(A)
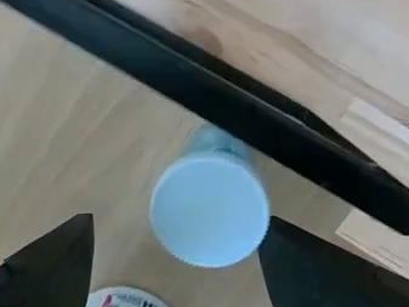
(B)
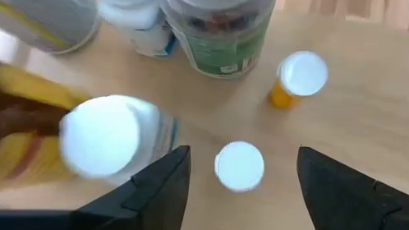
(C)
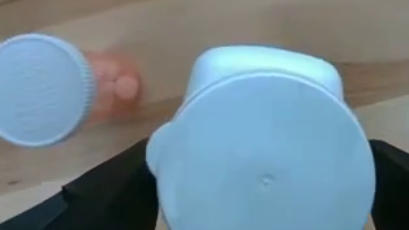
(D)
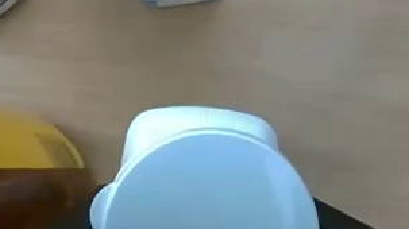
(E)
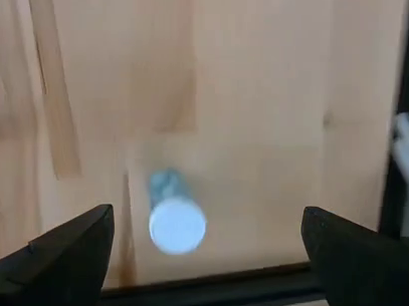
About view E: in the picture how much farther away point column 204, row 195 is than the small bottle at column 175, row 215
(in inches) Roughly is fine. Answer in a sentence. The camera's distance to point column 204, row 195 is greater than its distance to the small bottle at column 175, row 215 by 3 in.
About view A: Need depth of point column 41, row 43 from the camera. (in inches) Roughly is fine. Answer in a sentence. Point column 41, row 43 sits 6 in from the camera.
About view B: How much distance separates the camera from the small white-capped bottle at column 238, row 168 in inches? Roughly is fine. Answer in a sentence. The small white-capped bottle at column 238, row 168 sits 6 in from the camera.
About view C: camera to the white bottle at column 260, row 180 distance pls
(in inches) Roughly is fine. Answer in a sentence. Seen from the camera, the white bottle at column 260, row 180 lies at a depth of 3 in.
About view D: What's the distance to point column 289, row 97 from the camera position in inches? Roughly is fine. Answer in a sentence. Point column 289, row 97 lies at roughly 6 in from the camera.
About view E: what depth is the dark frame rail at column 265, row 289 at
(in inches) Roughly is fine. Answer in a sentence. The dark frame rail at column 265, row 289 lies at roughly 9 in from the camera.
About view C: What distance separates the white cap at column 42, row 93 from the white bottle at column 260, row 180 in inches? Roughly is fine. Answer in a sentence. The white bottle at column 260, row 180 lies at a distance from the white cap at column 42, row 93 of about 2 in.
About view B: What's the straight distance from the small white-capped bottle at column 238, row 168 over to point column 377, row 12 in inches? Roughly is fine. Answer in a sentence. distance from the small white-capped bottle at column 238, row 168 to point column 377, row 12 is roughly 7 in
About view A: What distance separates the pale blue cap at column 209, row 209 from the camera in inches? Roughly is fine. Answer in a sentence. The pale blue cap at column 209, row 209 lies at roughly 3 in from the camera.
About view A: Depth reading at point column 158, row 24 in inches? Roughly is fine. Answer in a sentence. The distance between the camera and point column 158, row 24 comes out to 11 in.
